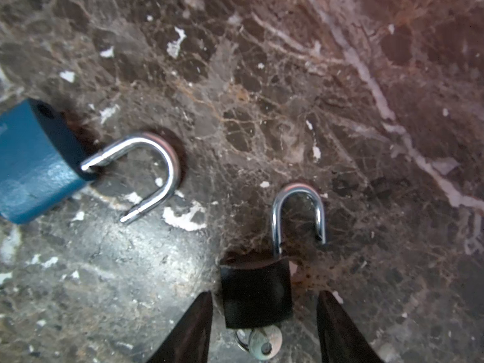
Q: gripper to the small blue padlock at pixel (30, 165): go left or go right?
1. right
2. left
A: 2
Q: To get my fingers lined up with the small black padlock at pixel (256, 275), which way and how far do I move sideways, in millimetres?
A: left by 2 millimetres
